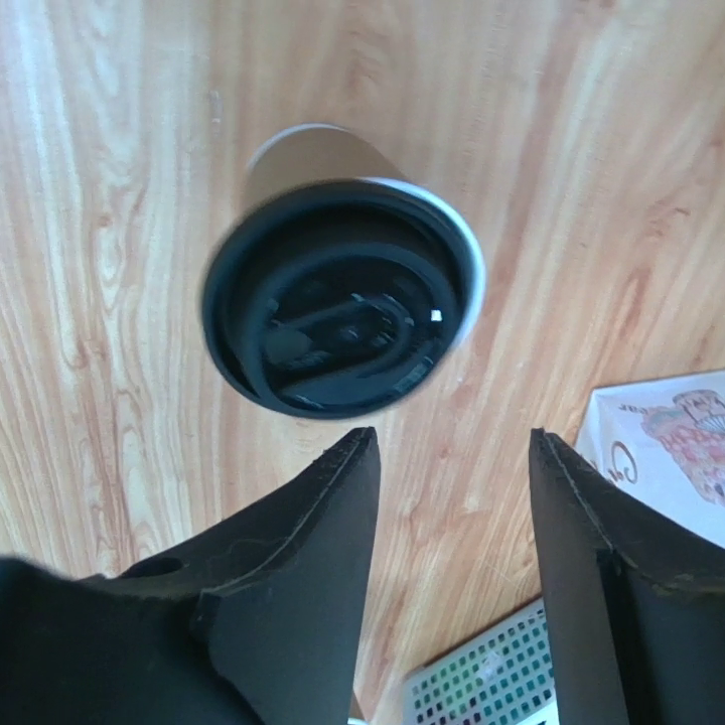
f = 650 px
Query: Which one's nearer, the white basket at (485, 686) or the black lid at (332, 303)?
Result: The black lid
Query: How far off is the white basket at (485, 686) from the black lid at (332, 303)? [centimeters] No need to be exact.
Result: 47 centimeters
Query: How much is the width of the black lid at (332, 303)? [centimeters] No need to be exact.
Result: 8 centimeters
